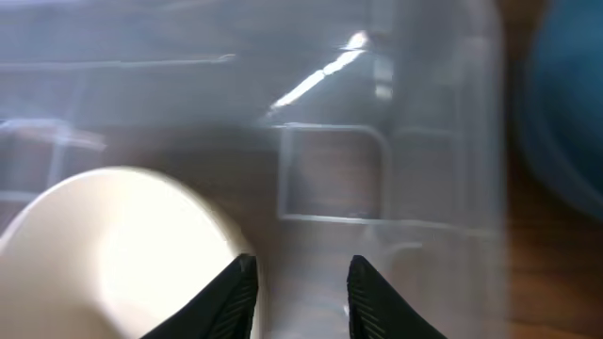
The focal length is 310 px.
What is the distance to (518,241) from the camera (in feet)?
0.644

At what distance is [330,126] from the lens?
0.231 metres

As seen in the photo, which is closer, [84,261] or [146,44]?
[84,261]

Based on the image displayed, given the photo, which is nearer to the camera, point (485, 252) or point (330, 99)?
point (485, 252)

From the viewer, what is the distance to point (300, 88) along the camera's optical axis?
24.1 centimetres

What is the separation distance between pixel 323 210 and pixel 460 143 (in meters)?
0.107

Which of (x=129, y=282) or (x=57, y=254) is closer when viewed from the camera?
(x=57, y=254)

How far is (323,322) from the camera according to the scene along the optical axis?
0.681 ft

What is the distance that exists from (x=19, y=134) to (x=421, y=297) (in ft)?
1.209

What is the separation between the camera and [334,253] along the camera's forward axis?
21.4 centimetres

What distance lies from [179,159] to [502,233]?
0.241 meters

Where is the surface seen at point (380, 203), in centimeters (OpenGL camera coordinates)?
(5.7, -2.5, -21.6)

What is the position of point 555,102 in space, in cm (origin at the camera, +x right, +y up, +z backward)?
(17.6, 4.5, -20.7)

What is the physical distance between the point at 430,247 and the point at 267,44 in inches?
7.86

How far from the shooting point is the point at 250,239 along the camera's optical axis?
0.742 feet

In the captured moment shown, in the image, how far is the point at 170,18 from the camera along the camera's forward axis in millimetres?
276

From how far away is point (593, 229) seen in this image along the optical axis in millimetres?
190

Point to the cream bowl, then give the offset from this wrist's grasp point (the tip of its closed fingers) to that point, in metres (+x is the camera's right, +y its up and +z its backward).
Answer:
(104, 245), offset (-0.145, -0.023, -0.131)
